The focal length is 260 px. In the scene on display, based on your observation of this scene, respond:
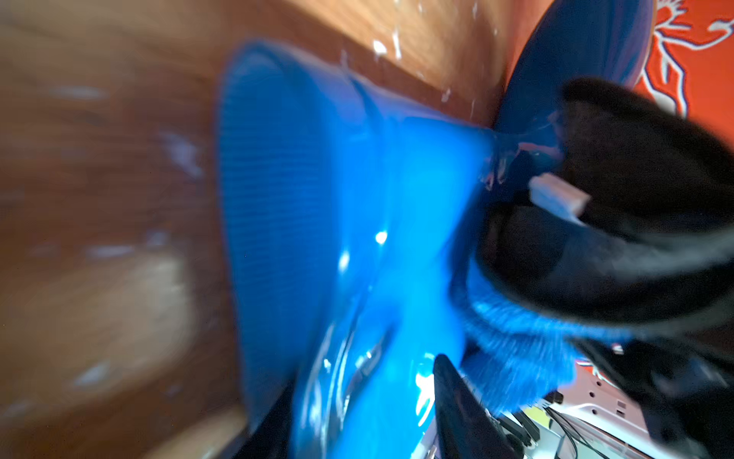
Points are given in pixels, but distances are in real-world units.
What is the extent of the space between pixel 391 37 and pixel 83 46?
0.07 meters

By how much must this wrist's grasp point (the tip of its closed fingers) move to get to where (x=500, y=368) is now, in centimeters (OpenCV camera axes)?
(6.9, 2.3, 4.2)

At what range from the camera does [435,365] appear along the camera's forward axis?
0.09m

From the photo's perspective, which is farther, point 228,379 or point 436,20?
point 436,20

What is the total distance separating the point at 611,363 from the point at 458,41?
0.18 m

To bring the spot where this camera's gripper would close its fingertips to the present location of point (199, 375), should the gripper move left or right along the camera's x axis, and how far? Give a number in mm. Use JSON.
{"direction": "left", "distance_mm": 40}

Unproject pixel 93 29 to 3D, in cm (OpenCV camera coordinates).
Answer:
(-3.6, -2.3, 3.3)

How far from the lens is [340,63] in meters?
0.07

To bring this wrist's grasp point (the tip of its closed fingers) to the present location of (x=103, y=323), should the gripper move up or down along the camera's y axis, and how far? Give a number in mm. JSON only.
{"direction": "up", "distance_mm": 35}

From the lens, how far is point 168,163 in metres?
0.04

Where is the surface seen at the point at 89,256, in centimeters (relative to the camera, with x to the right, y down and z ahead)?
(-4.3, 0.5, 3.9)

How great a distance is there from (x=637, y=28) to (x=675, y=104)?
1.872ft

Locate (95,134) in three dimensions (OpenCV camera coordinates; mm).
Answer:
(-39, -11, 36)

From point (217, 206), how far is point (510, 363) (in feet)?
0.49

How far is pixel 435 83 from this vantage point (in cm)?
11.4

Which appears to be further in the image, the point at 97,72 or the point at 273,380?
the point at 273,380

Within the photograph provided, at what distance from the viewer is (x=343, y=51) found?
0.223 ft

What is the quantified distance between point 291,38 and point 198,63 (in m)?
0.02

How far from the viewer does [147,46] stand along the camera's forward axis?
3.8cm

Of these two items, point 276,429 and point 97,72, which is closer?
point 97,72

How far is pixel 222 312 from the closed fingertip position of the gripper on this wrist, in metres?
0.06

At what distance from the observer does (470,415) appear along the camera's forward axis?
2.63 inches

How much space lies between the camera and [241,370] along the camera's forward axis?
0.07 metres

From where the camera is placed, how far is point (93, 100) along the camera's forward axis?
3.5 centimetres

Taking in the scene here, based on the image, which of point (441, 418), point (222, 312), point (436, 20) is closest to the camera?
point (222, 312)

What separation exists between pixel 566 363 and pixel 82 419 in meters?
0.19

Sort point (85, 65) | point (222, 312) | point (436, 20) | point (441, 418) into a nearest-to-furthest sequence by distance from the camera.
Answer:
point (85, 65)
point (222, 312)
point (441, 418)
point (436, 20)
